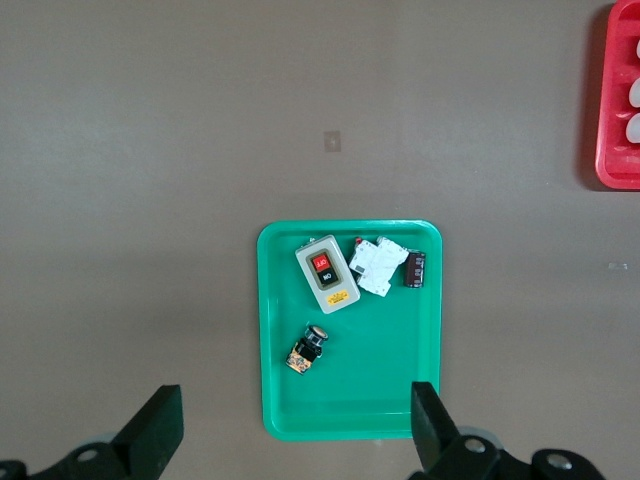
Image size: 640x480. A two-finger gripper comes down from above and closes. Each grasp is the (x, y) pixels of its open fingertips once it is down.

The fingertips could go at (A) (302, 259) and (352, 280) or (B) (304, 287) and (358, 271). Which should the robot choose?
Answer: B

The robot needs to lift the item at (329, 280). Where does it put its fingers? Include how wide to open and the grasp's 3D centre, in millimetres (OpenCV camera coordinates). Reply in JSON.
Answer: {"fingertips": [[302, 281], [352, 258]], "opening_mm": 78, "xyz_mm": [6, 37, 558]}

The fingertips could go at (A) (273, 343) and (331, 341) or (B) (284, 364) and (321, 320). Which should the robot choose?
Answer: B

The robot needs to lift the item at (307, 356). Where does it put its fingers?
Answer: [[292, 335], [323, 357]]

